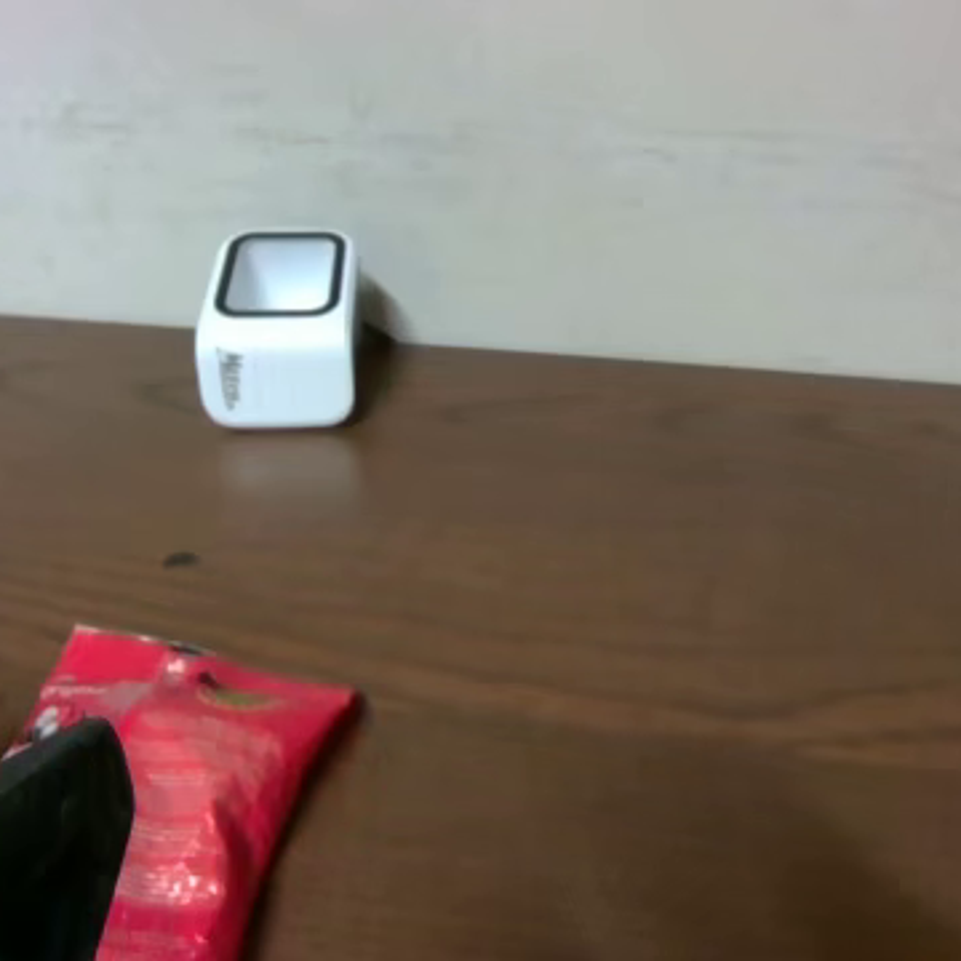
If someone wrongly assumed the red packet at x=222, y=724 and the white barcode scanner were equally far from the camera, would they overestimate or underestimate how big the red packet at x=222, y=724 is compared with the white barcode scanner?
Overestimate.
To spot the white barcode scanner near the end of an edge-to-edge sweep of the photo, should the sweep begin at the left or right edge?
Right.
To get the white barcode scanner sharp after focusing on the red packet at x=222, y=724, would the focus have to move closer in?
No.
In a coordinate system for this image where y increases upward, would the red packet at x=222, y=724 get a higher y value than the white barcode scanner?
No.
